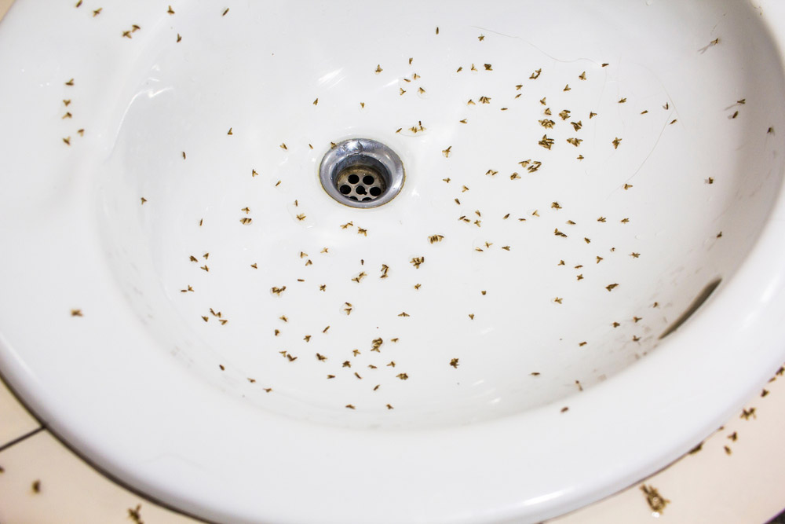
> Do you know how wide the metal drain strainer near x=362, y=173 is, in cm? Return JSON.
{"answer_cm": 6.2}
